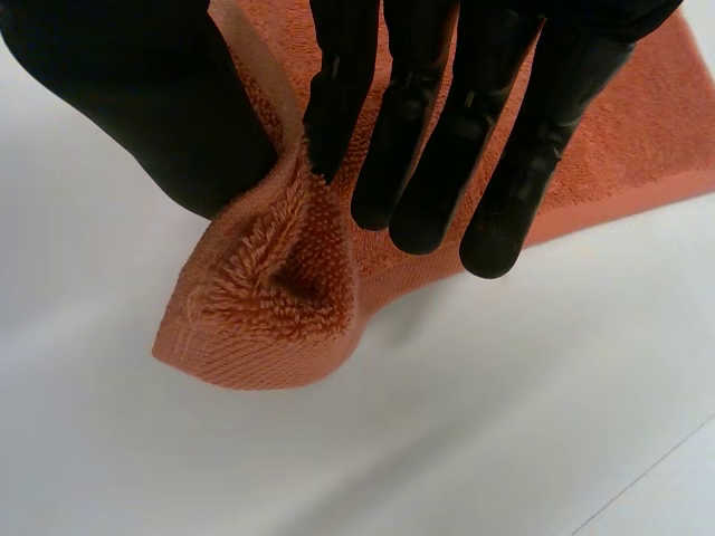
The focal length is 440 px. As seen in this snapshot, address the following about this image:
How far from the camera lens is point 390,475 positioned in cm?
22.2

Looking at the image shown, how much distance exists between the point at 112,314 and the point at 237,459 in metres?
0.09

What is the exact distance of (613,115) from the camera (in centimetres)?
26.3

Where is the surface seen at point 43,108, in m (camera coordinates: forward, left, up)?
(0.219, 0.156, 0.078)

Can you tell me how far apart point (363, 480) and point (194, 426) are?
0.09 metres

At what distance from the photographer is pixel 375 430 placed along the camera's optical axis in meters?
0.22

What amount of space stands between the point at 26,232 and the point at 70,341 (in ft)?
0.19

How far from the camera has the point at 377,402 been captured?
22.4 cm

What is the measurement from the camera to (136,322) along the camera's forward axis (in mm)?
216

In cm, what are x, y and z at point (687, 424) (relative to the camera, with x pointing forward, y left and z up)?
(24.8, -19.0, -9.2)

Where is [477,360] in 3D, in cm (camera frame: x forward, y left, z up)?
(23.3, -6.6, -5.1)

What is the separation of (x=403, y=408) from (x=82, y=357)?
6.30 inches

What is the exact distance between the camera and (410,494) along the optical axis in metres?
0.22

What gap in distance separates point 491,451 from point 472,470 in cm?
1.4

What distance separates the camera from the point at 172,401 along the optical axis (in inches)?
8.41

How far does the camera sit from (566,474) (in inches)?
9.24

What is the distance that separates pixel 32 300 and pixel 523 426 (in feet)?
0.84

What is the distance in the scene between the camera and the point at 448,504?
22.5cm
